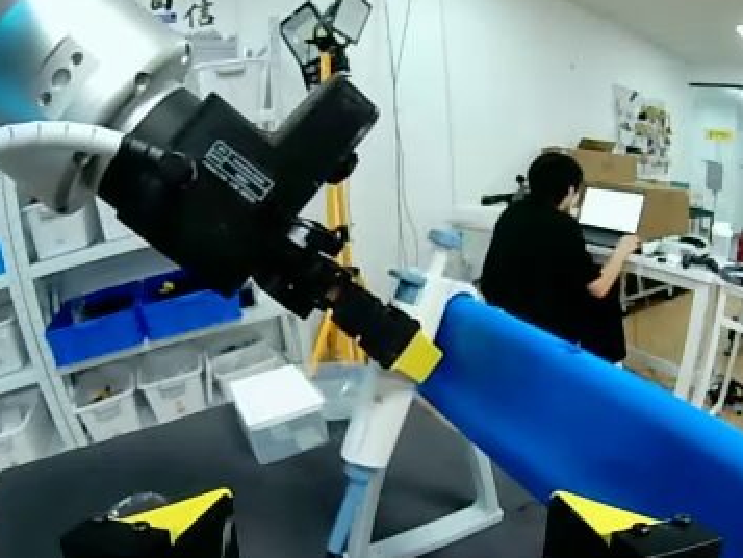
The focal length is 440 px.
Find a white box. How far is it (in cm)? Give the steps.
Position in the image: (282, 407)
Edges: (243, 425), (324, 398)
Size in pixels = √((324 - 243)² + (425 - 398)²) = 85 px
True size ≈ 10.8 cm
Distance = focal length · true size / size in pixels = 440 · 10.8 / 85 = 55.9 cm
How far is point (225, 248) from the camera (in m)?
0.165
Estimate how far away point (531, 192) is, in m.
1.575
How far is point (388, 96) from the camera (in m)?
2.288
